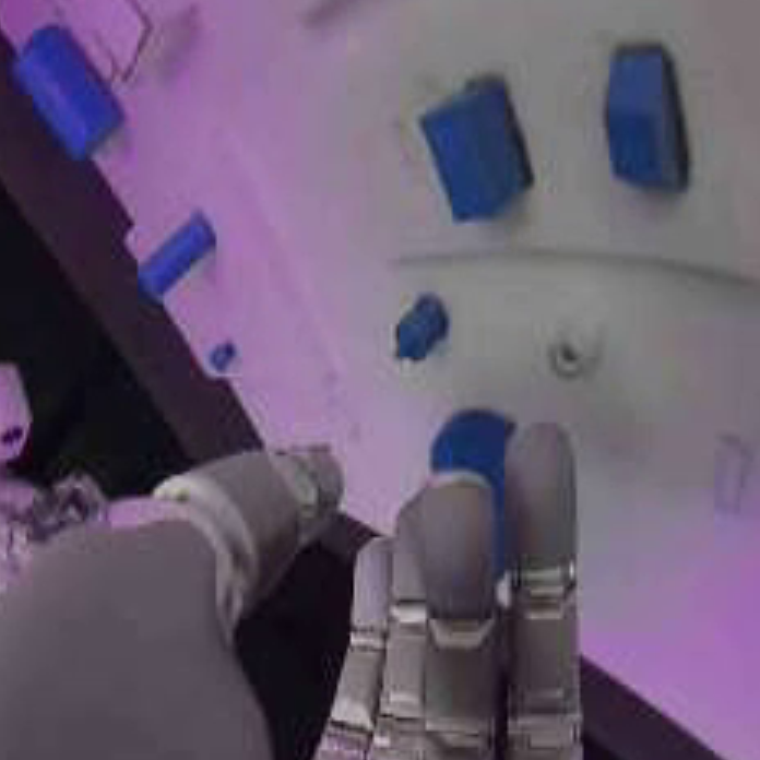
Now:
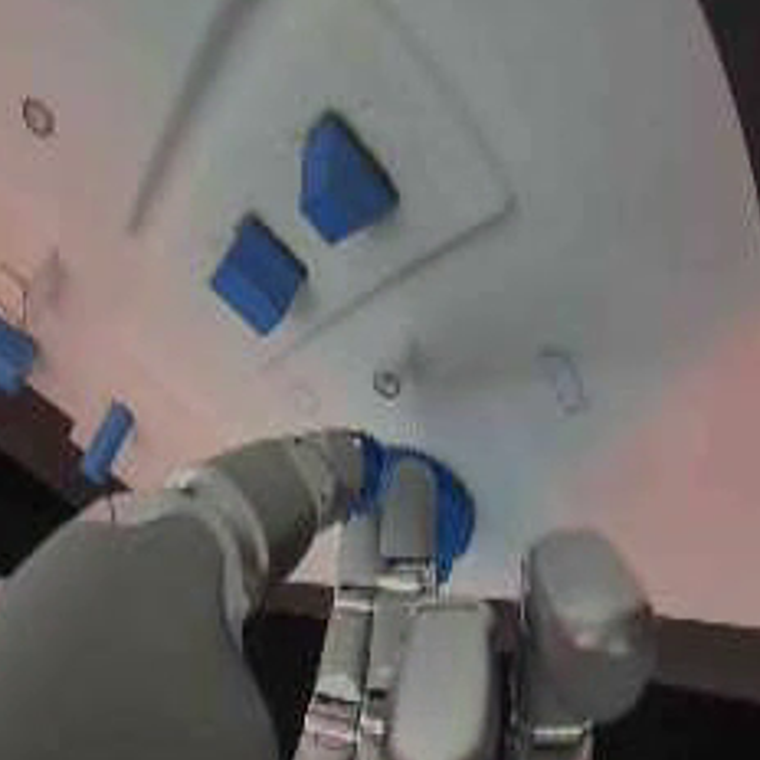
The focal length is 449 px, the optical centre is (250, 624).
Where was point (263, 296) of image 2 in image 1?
[476, 174]
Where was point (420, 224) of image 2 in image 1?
[694, 229]
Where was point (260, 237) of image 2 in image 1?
[499, 110]
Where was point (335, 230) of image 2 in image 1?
[623, 163]
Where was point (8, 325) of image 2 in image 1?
[98, 76]
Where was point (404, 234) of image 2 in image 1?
[672, 225]
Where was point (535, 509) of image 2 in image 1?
[622, 562]
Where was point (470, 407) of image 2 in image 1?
[617, 431]
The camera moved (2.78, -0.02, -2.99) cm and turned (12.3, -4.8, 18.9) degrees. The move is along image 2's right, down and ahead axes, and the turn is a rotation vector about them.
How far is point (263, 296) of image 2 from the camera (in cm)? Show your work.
In image 1: (476, 174)
Lens distortion: too large to triangulate
Depth ≈ 11.1 cm
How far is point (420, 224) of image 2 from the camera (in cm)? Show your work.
In image 1: (694, 229)
Lens distortion: too large to triangulate
Depth ≈ 8.6 cm
